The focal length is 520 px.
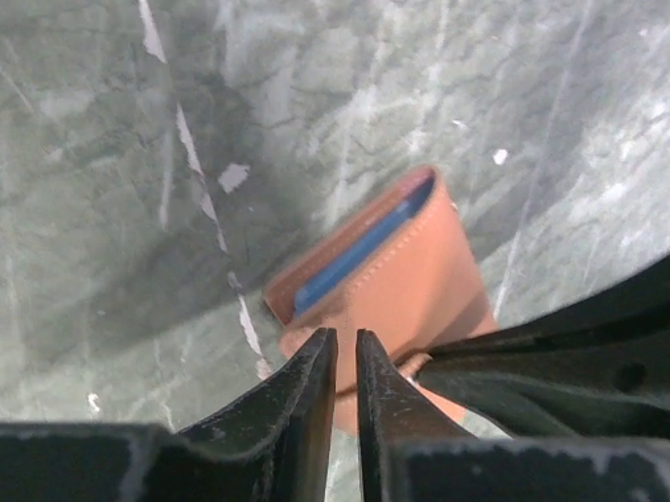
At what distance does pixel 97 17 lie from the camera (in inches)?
4.50

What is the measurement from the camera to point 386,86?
6.37 inches

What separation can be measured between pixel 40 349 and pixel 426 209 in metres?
0.12

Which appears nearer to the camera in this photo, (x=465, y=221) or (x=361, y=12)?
(x=361, y=12)

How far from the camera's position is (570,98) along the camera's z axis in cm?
21.6

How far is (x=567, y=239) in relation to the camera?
0.848 feet

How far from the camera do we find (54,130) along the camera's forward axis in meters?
0.12

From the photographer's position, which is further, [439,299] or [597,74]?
[597,74]

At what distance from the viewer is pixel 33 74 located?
11.2 centimetres

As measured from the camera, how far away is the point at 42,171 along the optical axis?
119 mm

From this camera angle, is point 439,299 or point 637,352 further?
point 439,299

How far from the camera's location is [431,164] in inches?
7.25

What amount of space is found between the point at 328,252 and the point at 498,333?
6.2cm

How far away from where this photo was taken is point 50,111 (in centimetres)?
11.6

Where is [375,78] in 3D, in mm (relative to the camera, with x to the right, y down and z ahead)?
(13, -52, 159)

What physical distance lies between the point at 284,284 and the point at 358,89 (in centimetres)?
6.4

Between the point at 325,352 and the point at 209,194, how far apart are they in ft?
0.17

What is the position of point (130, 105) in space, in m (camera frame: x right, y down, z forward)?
(-0.047, -0.034, 0.124)

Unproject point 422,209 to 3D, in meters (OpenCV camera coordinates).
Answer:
(0.029, -0.013, 0.169)

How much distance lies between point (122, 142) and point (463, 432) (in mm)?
100

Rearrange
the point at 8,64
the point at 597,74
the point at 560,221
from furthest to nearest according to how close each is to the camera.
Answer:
the point at 560,221, the point at 597,74, the point at 8,64

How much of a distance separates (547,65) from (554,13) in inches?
0.72

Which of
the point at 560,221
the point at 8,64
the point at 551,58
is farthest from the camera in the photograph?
the point at 560,221
